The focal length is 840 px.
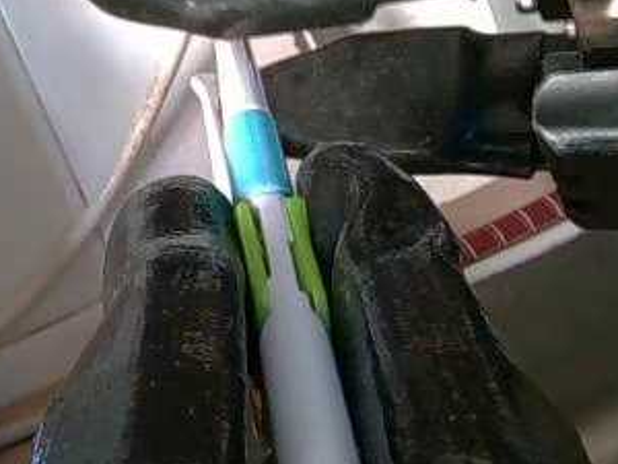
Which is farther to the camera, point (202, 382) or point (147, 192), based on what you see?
point (147, 192)

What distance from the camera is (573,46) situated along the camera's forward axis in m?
0.116

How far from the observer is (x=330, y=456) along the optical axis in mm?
68

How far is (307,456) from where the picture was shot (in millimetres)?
68

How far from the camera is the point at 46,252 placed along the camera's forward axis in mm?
489

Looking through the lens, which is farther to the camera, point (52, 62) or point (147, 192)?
point (52, 62)

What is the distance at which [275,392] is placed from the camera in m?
0.073

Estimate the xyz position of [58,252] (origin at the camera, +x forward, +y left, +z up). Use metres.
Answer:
(0.490, 0.152, -0.012)

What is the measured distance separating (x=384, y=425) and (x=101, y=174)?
45.1 centimetres

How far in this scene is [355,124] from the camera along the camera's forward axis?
0.492 ft

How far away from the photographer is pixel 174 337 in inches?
2.64

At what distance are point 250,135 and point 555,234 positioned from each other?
1.305 ft

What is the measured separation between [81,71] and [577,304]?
31.8cm

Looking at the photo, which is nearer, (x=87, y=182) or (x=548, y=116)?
(x=548, y=116)

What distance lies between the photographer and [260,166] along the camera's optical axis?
101 mm

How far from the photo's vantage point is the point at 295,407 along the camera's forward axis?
71mm

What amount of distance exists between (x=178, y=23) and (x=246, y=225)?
45mm

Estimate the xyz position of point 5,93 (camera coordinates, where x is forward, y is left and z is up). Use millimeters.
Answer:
(472, 181, 82)

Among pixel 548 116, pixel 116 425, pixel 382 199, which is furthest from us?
pixel 548 116

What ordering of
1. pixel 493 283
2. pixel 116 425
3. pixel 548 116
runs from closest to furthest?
1. pixel 116 425
2. pixel 548 116
3. pixel 493 283

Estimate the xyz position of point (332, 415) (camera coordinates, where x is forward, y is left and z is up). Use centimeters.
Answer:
(7.0, -0.2, -1.5)
